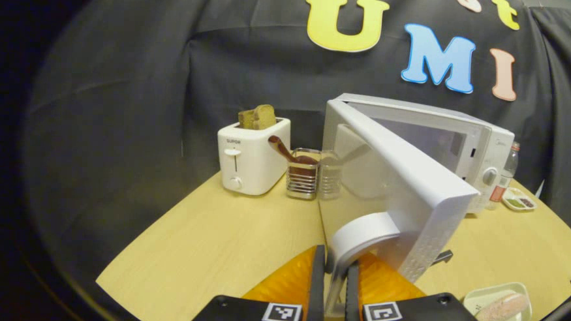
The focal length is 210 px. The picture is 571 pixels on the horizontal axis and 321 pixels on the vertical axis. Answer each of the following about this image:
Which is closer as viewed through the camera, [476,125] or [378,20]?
[476,125]

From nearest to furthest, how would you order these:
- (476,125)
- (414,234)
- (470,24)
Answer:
(414,234) → (476,125) → (470,24)

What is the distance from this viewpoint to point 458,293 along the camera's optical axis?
183 mm

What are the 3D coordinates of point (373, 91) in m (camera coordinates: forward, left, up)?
(0.749, -0.347, 0.325)

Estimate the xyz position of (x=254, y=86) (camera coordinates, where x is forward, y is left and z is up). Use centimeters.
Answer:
(80.7, 13.9, 34.1)

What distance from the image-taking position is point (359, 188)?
17.1 centimetres

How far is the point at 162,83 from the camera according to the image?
2.169ft

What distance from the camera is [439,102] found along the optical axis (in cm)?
68.7

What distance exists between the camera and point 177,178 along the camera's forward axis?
2.726 feet

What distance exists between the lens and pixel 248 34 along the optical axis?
71.0 centimetres

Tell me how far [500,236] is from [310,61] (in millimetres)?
931

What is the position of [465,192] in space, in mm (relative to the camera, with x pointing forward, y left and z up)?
(73, -87, -19)

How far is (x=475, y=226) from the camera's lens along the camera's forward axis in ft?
1.109

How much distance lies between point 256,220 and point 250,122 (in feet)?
0.906

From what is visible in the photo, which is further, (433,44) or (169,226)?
(433,44)

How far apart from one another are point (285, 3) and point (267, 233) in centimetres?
92.8

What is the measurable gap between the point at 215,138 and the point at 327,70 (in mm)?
598

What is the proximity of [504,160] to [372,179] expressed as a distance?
0.455 meters

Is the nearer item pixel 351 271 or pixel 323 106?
pixel 351 271

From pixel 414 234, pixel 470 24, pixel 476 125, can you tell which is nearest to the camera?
pixel 414 234

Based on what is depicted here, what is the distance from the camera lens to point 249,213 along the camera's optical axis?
45.3 cm

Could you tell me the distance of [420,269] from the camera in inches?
3.98

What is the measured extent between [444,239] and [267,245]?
0.326 metres
